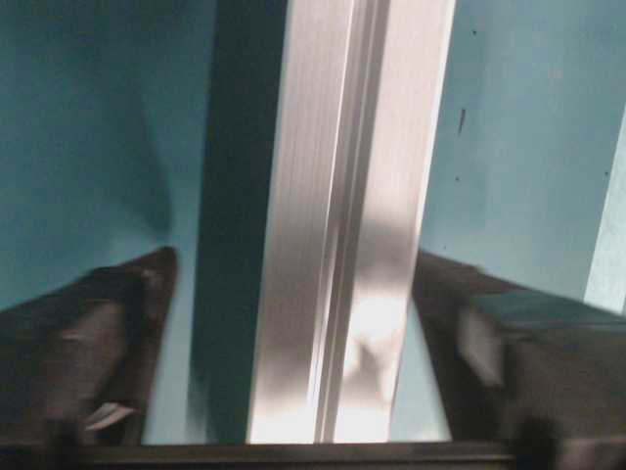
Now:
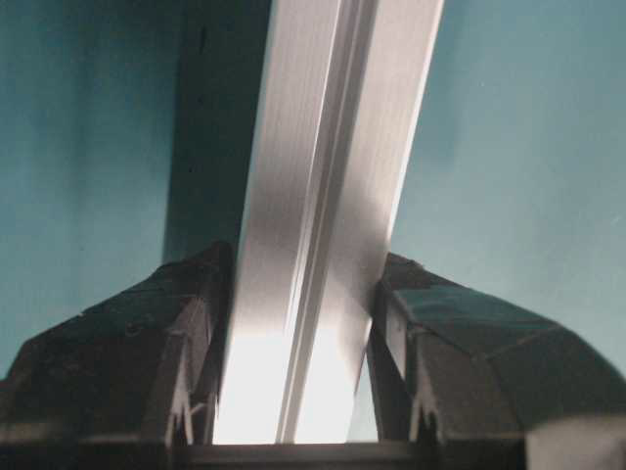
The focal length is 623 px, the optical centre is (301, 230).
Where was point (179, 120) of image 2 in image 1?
[433, 201]
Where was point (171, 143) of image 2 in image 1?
[425, 224]
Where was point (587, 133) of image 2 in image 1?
out of view
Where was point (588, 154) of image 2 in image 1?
out of view
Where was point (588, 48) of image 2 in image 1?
out of view
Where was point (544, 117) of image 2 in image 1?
out of view
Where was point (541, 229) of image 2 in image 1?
out of view
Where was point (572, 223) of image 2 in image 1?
out of view
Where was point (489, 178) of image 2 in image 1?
out of view
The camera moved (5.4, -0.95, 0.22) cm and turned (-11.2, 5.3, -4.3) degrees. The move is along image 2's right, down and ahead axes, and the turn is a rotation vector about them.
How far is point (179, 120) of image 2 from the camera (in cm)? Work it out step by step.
Match in image 1: (433, 201)
Lens distortion: small
With the camera's turn undone = (433, 201) rotated by (11.2, -5.3, 4.3) degrees = (383, 86)
Disparity in x = 383 - 179 = 204 px
Pixels from centre = 383 - 301 = 82 px
Depth = (focal length · move right - pixels from centre · move ahead) / disparity = (623 · 5.4 - 82 · 0.22) / 204 = (3364.2 - 18.04) / 204 = 3346.16 / 204 = 16.4 cm
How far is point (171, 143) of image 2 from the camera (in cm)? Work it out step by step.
Match in image 1: (425, 224)
Lens distortion: small
With the camera's turn undone = (425, 224) rotated by (11.2, -5.3, 4.3) degrees = (372, 109)
Disparity in x = 372 - 171 = 201 px
Pixels from centre = 372 - 301 = 71 px
Depth = (focal length · move right - pixels from centre · move ahead) / disparity = (623 · 5.4 - 71 · 0.22) / 201 = (3364.2 - 15.62) / 201 = 3348.58 / 201 = 16.7 cm
